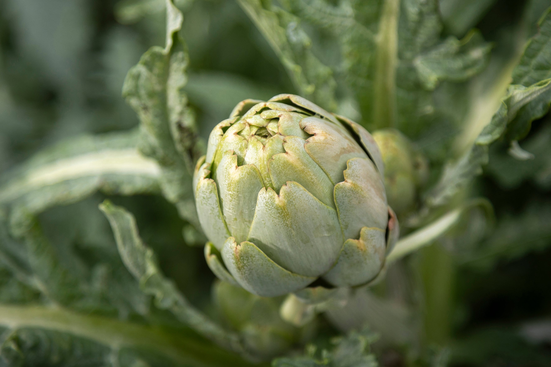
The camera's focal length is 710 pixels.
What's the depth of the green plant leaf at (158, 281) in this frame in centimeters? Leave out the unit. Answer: 35.6
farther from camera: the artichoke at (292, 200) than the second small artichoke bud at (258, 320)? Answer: Nope.
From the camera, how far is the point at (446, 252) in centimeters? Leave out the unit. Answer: 43.3
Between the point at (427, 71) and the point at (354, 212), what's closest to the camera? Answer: point at (354, 212)
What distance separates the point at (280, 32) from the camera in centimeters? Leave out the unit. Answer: 36.3
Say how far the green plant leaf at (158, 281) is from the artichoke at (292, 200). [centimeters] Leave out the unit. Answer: 9.9
